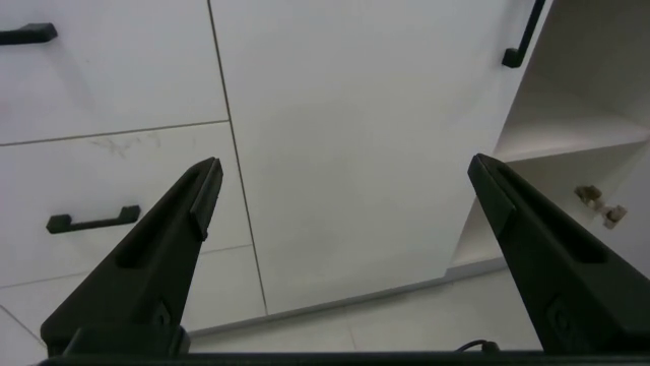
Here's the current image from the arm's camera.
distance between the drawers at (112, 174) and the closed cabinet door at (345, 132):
0.291 meters
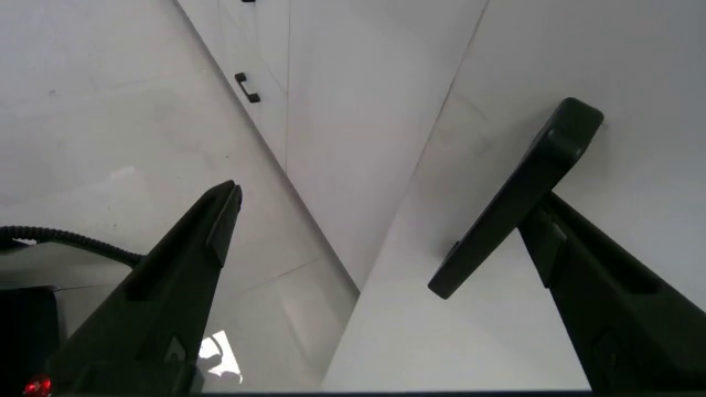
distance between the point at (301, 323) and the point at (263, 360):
0.097 meters
